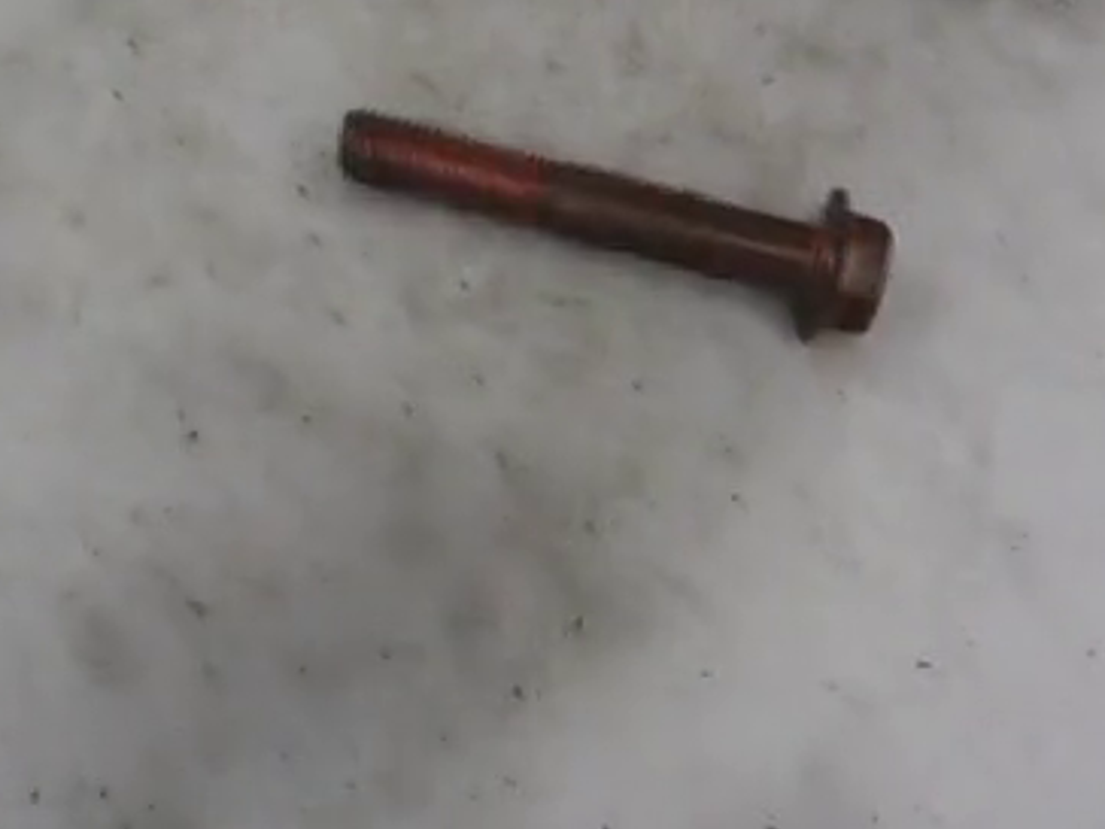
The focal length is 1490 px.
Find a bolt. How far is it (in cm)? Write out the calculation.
Position in the image: (620, 214)
Edge pixels: (367, 186), (888, 273)
Apparent size = √((888 - 367)² + (273 - 186)²) = 528 px
Real size ≈ 7.1 cm
Depth = focal length × real size / apparent size = 1490 × 7.1 / 528 = 20.0 cm
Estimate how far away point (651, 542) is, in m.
0.204
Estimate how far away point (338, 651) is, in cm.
19.3
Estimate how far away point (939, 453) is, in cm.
21.5
